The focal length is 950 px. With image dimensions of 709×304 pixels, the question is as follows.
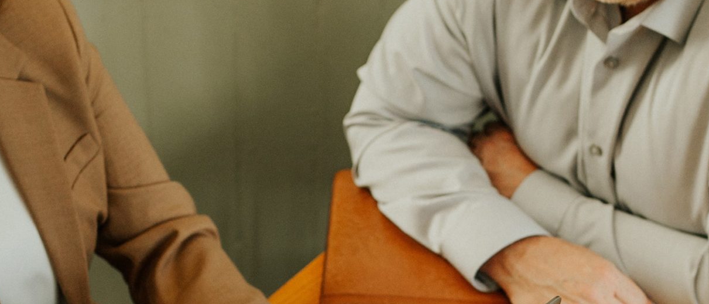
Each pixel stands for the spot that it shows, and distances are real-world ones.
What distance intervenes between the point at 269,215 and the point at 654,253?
3.25 feet

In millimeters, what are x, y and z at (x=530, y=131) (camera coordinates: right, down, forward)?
(269, -31, 1459)

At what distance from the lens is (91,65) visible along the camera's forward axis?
50.5 inches

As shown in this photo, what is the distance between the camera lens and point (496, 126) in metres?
1.55

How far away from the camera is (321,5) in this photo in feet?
5.99

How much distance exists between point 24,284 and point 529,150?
773 millimetres

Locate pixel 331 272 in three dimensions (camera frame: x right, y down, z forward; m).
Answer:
(-0.03, 0.15, 1.21)

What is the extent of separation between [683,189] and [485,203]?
0.27 m

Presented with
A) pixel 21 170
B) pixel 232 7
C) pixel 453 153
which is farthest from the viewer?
pixel 232 7

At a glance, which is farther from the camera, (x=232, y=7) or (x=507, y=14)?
(x=232, y=7)

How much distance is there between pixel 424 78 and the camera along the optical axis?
1476mm

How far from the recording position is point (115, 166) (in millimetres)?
1310

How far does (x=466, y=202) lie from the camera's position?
130 centimetres

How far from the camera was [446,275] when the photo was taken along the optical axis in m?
1.24

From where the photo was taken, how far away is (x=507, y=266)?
1.25 m

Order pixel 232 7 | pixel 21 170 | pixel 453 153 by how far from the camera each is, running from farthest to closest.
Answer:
pixel 232 7
pixel 453 153
pixel 21 170

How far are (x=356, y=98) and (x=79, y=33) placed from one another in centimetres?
46

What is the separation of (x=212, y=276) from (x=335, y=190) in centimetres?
26

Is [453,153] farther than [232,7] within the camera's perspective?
No

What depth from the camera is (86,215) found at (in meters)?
1.27

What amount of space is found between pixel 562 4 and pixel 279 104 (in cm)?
71

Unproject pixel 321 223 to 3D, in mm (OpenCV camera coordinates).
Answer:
(-73, 159, 2098)
